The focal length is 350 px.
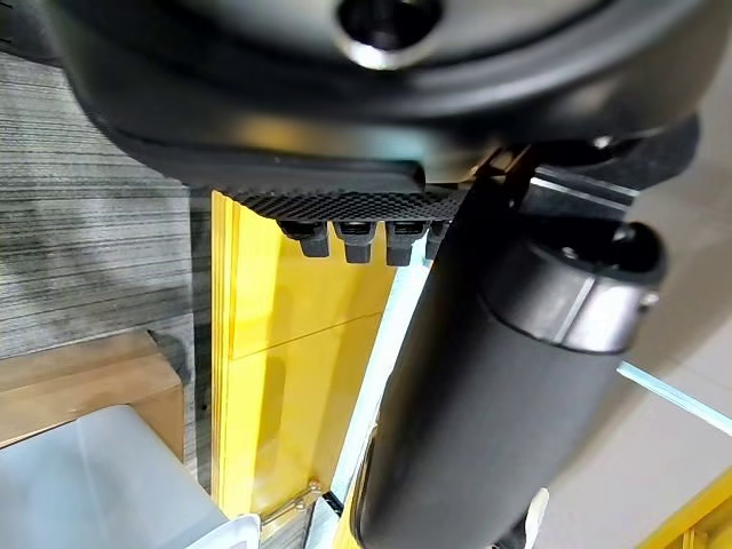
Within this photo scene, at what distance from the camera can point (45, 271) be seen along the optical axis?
21.65 inches

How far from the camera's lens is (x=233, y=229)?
1.719 feet

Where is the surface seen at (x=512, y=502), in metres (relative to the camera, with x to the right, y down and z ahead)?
(0.029, 0.047, 0.076)

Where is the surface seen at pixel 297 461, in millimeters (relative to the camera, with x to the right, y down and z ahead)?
(-231, 474, 952)

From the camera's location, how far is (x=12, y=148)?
0.48 metres

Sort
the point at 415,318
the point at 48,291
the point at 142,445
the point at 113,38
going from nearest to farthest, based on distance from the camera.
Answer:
the point at 113,38 → the point at 415,318 → the point at 142,445 → the point at 48,291

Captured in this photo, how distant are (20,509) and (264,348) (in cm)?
36.6

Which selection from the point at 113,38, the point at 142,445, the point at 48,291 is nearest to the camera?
the point at 113,38

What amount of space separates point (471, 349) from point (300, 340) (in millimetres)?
692

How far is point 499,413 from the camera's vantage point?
0.07 m

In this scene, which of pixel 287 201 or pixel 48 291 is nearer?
pixel 287 201

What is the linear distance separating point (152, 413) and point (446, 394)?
2.193 feet

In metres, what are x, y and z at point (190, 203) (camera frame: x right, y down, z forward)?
(-0.357, -0.159, 0.647)

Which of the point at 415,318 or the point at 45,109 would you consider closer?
the point at 415,318

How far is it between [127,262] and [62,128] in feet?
0.73

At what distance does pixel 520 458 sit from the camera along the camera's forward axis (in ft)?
0.23

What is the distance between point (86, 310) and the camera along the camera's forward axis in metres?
0.61

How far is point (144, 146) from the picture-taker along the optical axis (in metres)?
0.06

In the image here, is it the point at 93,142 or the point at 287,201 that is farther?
the point at 93,142

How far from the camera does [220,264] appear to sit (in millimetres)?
556

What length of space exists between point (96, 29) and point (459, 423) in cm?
8.3

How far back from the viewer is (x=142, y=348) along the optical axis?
63.9 centimetres

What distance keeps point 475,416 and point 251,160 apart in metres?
0.06
